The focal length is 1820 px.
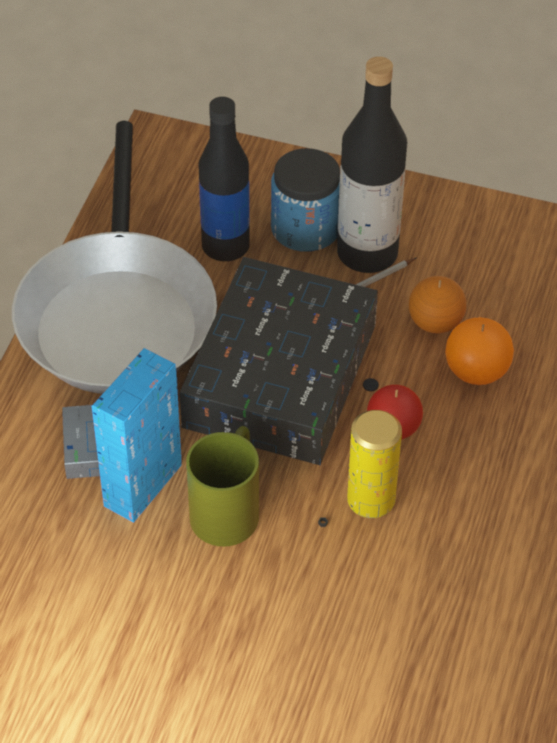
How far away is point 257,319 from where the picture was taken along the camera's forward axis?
6.875 feet

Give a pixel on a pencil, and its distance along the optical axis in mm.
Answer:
(386,273), 2222 mm

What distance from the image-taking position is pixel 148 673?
187.9 cm

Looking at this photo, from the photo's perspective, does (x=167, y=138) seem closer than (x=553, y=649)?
No

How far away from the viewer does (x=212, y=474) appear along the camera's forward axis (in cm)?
199.5

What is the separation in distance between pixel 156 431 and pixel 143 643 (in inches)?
8.79

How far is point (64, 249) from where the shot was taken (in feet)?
7.209

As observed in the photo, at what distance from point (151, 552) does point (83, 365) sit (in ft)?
0.899

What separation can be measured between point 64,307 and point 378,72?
0.480m

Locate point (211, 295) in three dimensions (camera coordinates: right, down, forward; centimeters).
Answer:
(-7.9, -9.0, 215.1)

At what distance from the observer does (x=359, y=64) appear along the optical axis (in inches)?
133.69

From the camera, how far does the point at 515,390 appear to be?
2.117 m

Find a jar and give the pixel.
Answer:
[305,199]

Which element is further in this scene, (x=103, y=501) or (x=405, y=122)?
(x=405, y=122)

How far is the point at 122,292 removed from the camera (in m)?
2.204

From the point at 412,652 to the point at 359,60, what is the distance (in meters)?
1.741

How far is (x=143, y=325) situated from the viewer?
2.171 metres

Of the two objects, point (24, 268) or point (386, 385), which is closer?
point (386, 385)

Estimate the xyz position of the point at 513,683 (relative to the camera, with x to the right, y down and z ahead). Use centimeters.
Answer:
(24.1, 32.1, 187.4)
